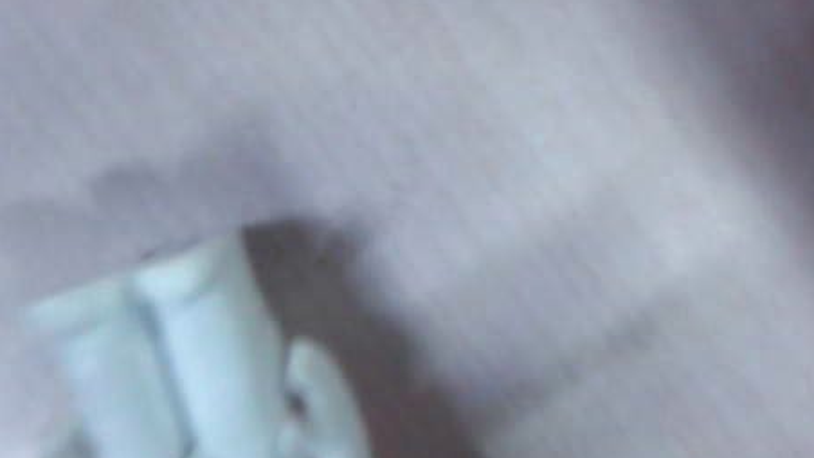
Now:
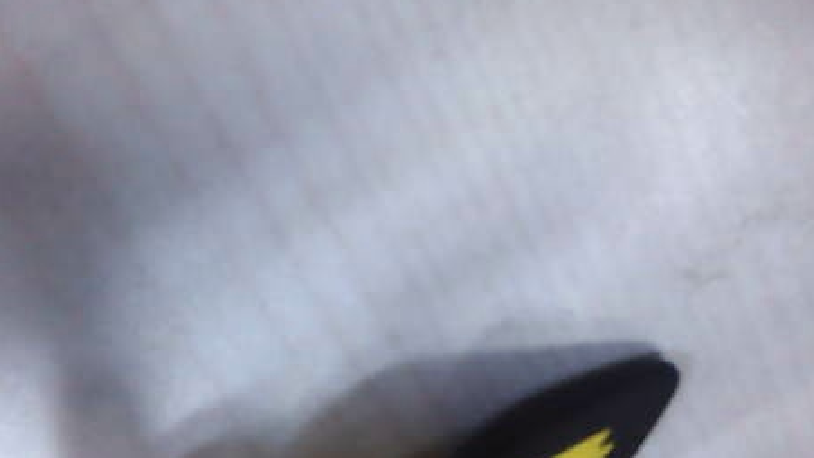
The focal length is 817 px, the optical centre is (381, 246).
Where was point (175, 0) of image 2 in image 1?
out of view
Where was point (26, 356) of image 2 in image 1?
out of view
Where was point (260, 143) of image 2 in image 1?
out of view
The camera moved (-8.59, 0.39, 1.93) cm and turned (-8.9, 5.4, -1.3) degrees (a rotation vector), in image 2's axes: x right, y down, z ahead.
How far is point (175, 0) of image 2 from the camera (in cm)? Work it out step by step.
Same point in image 1: out of view, so can't triangulate
Estimated depth ≈ 6.9 cm
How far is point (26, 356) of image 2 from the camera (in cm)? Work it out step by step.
Same point in image 1: out of view, so can't triangulate
Estimated depth ≈ 8.5 cm
